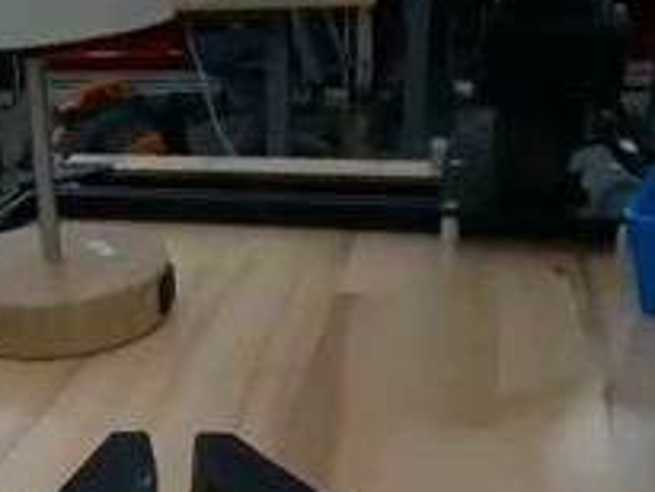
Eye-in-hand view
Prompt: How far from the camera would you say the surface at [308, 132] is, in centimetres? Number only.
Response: 364.8

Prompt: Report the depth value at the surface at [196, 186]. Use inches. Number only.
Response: 31.8

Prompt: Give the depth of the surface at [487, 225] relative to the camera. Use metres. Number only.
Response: 0.733

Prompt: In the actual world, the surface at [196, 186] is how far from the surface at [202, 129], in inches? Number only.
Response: 100.2

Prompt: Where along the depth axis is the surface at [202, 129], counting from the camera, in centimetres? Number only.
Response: 331.6

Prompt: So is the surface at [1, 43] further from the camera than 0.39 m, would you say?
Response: yep

